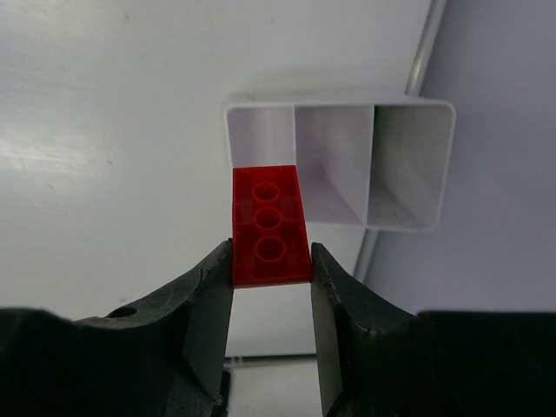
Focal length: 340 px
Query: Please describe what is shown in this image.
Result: A black two-fingered gripper holds a red toy brick above a pale surface, with a white divided container behind it.
Query: Where along the depth axis is the surface at (139, 45), counting from the camera, in millimetres?
Result: 282 millimeters
Query: From the camera, how far is the surface at (121, 390), in millimetres?
Result: 53 millimeters
Query: I need the actual distance from the point located at (269, 228) to the point located at (423, 53), not the on-screen one. Measure in millimetres.
Result: 289 millimeters
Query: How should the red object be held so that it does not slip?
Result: Firmly, by its opposite sides.
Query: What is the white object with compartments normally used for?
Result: Sorting and storing small items.
Query: The point located at (423, 53): less than 500 millimeters from camera?
Result: Yes
